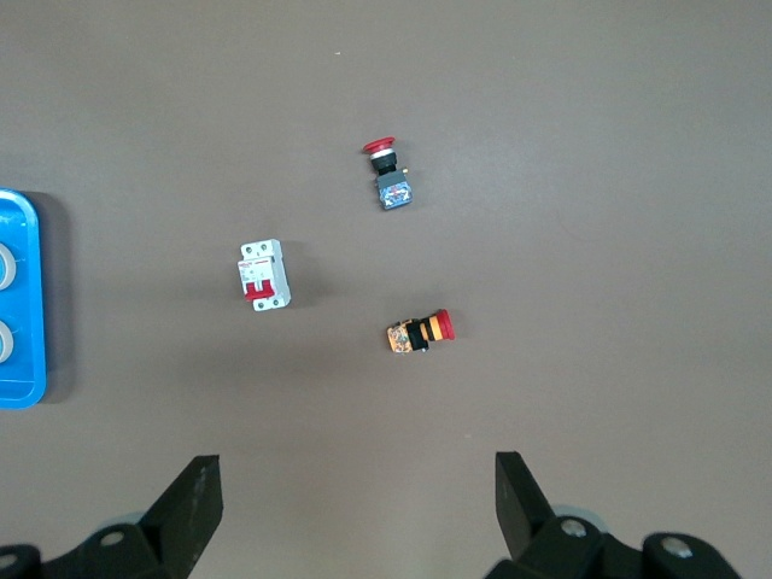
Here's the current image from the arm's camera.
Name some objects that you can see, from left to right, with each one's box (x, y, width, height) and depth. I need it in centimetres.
blue plastic tray: [0, 189, 46, 220]; 57.5 cm
white ring: [0, 244, 17, 47]; 55.5 cm
white ring: [0, 321, 13, 42]; 57.0 cm
white circuit breaker: [238, 239, 53, 72]; 50.5 cm

